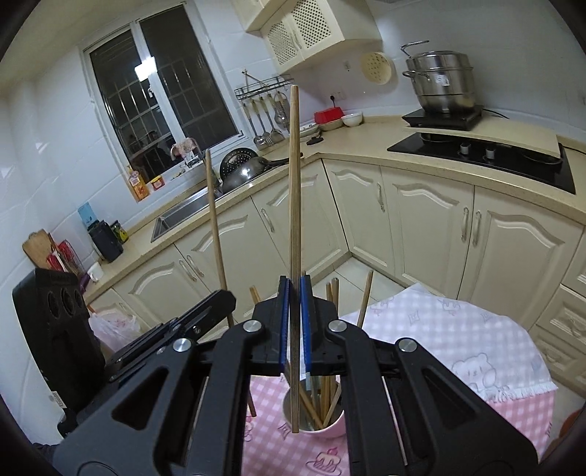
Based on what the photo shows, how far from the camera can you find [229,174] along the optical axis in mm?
1205

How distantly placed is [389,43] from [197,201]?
148.5 cm

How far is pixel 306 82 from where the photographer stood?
155.3cm

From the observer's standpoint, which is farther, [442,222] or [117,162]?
[117,162]

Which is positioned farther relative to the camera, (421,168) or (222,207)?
(222,207)

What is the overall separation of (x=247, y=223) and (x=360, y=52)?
1263 mm

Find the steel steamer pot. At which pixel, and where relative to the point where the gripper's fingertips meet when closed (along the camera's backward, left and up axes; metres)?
(441, 82), offset (-0.423, -0.517, 0.540)

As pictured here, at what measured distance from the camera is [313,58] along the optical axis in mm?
1129

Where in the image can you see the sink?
(182, 214)

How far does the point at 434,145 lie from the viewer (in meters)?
0.72

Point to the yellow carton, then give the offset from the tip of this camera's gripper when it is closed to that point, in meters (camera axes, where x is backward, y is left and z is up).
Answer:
[138,182], offset (-1.107, 1.054, 0.324)

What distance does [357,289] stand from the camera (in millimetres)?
1309

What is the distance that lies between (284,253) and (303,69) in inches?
54.32

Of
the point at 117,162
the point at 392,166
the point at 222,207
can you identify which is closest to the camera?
the point at 392,166

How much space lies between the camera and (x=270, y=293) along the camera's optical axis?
1.29 meters

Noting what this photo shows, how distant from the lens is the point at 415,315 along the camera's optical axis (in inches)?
13.55

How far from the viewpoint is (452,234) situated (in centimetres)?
67.7

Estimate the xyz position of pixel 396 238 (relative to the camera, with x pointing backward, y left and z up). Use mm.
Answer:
(-995, -480, -61)

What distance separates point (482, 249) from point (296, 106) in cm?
79.0

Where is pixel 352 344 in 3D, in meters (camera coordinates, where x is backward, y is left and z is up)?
(-0.069, -0.020, -0.041)
